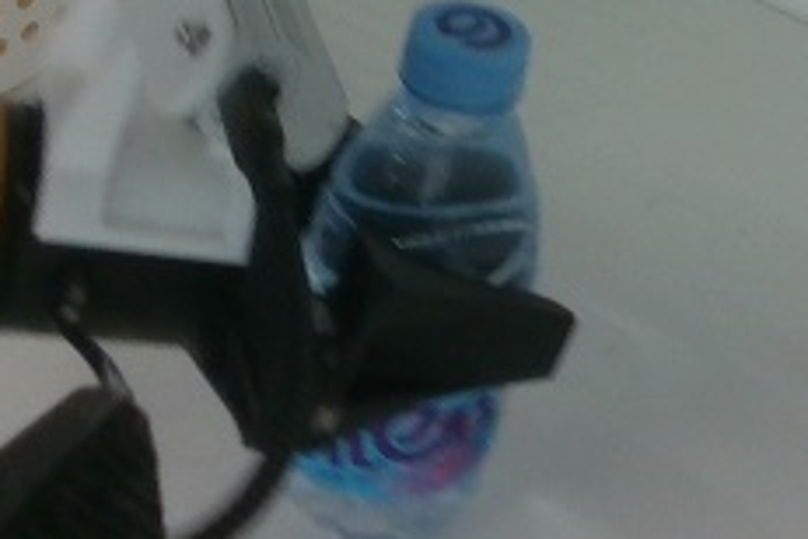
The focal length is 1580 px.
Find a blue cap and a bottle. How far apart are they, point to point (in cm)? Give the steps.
Blue cap: pixel (466, 54), depth ~ 38.3 cm
Bottle: pixel (428, 187), depth ~ 39.5 cm
Gap in the image plane ~ 3.5 cm
Depth gap = 39.5 - 38.3 = 1.2 cm
Straight-line distance = sqrt(gap in the image plane**2 + depth gap**2) = sqrt(3.5**2 + 1.2**2) = 3.7 cm
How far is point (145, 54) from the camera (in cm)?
34.6
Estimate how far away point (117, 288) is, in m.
0.363
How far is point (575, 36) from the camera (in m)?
0.693
